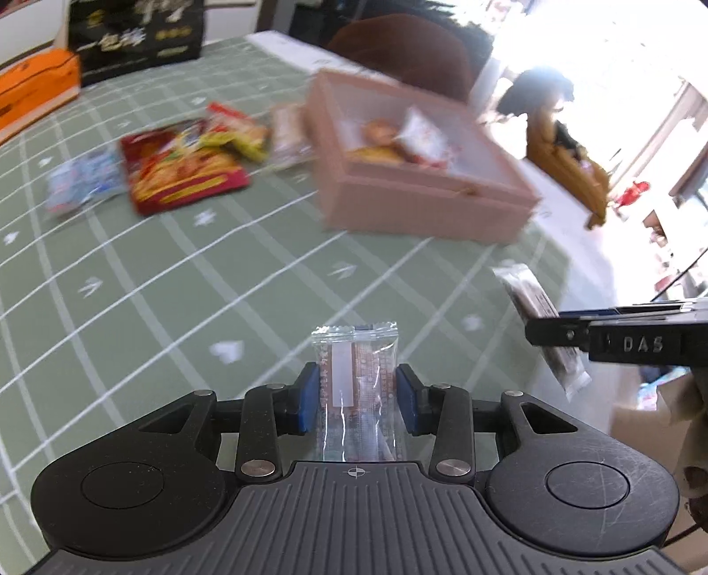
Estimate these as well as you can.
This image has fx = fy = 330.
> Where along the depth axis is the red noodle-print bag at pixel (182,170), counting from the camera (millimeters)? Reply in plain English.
227 mm or so.
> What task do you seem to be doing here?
I seem to be sorting or packing small packaged items on a table with a pink box.
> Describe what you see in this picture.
A gripper holds a clear plastic packet over a green checked tabletop with several colourful packets and an open pink box on it, while another gripper at the right holds a similar packet.
